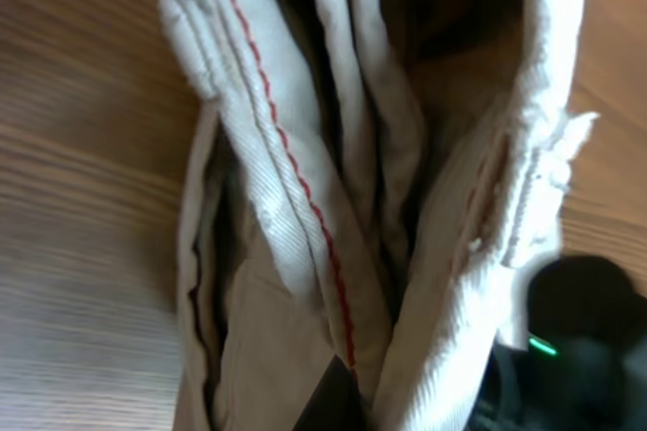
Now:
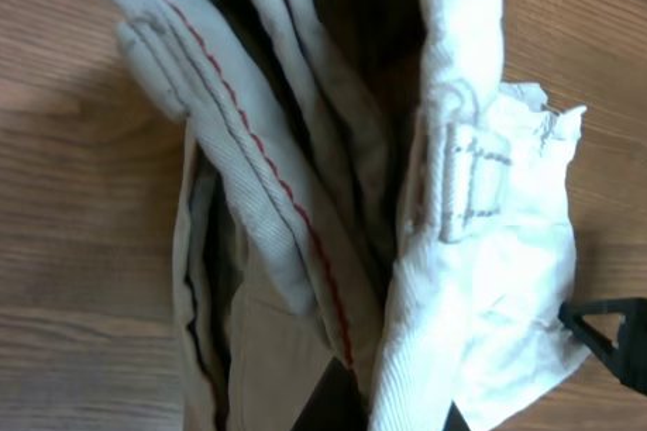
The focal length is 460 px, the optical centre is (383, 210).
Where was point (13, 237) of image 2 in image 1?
[146, 105]
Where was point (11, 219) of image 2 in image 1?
[147, 87]
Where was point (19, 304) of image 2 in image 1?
[141, 171]
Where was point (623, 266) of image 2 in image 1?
[618, 240]
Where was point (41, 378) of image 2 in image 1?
[151, 244]
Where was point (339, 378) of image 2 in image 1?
on the gripper
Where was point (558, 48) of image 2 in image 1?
[612, 35]
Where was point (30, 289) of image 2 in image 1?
[153, 158]
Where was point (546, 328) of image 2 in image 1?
hidden
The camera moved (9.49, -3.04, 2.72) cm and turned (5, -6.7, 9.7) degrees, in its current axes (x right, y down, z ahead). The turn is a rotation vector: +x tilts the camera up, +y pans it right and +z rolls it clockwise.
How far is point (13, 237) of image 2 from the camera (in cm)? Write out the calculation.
Match in image 1: (146, 105)
Lens distortion: small
Without the rotation = (146, 105) rotated by (-5, 6.7, -9.7) degrees = (203, 185)
Shift in x = 203 - 13 = 190 px
Pixels from centre = 203 - 383 = -180 px
Depth = (focal length * move right - pixels from centre * move ahead) / shift = (460 * 9.49 - (-180) * 2.72) / 190 = (4365.4 - (-489.6)) / 190 = 4855 / 190 = 25.6 cm
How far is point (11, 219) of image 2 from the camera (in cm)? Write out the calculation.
Match in image 1: (147, 87)
Lens distortion: small
Without the rotation = (147, 87) rotated by (-5, 6.7, -9.7) degrees = (202, 168)
Shift in x = 202 - 11 = 191 px
Pixels from centre = 202 - 383 = -181 px
Depth = (focal length * move right - pixels from centre * move ahead) / shift = (460 * 9.49 - (-181) * 2.72) / 191 = (4365.4 - (-492.32)) / 191 = 4857.72 / 191 = 25.4 cm
